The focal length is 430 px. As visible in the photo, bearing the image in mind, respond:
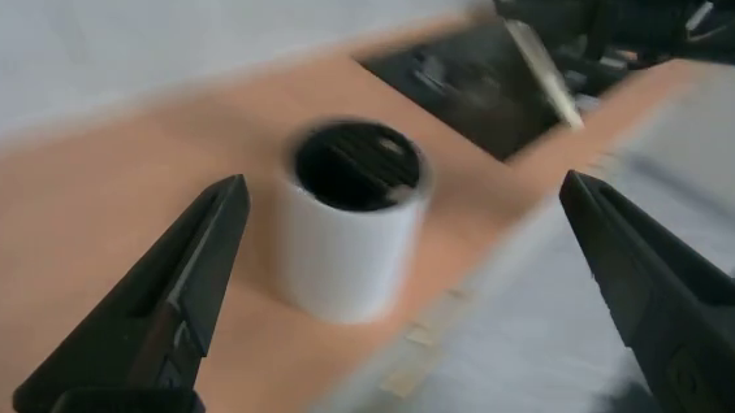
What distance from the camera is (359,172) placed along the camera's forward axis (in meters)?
0.42

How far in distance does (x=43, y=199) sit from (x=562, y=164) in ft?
2.86

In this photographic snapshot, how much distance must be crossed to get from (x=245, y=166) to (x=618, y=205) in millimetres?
626

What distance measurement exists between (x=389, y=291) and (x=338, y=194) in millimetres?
178

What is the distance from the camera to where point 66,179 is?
598 millimetres

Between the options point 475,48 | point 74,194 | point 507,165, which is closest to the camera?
point 74,194

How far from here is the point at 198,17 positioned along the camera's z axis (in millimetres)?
750

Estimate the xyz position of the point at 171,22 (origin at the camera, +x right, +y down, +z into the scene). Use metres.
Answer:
(-0.334, -0.314, 0.723)

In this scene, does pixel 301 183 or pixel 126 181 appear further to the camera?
pixel 126 181

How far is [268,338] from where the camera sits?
49.1cm

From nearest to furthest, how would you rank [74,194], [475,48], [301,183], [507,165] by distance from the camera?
1. [301,183]
2. [74,194]
3. [507,165]
4. [475,48]

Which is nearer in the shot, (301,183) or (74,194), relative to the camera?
(301,183)

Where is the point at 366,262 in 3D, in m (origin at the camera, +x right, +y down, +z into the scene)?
(-0.001, 0.056, 0.429)

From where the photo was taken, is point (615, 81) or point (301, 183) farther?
point (615, 81)

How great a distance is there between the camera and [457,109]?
0.91 m

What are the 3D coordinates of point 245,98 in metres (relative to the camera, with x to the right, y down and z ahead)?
(-0.229, -0.204, 0.799)

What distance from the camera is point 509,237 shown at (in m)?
0.68

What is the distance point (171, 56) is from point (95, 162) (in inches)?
9.84

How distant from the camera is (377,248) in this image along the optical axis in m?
0.42

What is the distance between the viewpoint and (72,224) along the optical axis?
1.805 feet

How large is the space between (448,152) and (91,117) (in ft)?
2.00

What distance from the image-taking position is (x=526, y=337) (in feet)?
4.48

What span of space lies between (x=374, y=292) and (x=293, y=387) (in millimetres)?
134
